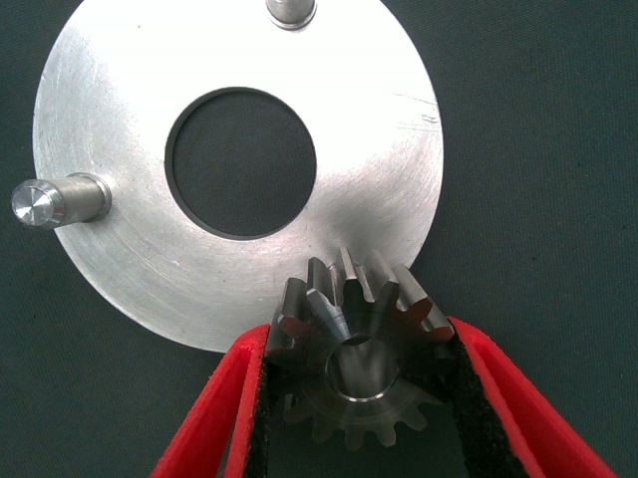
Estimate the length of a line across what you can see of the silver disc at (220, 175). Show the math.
Real span ≈ 13.2 cm
Opposite edges: (38, 175), (441, 175)
Apparent span = 441 - 38 = 403 px
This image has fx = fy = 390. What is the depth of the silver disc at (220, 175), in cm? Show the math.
Distance from the camera = focal length * real span / apparent span = 390 * 13.2 / 403 = 12.8 cm
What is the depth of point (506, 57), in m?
0.128
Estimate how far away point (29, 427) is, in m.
0.148
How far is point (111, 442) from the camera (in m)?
0.151
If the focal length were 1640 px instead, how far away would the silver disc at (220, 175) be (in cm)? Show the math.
Distance from the camera = focal length * real span / apparent span = 1640 * 13.2 / 403 = 53.7 cm
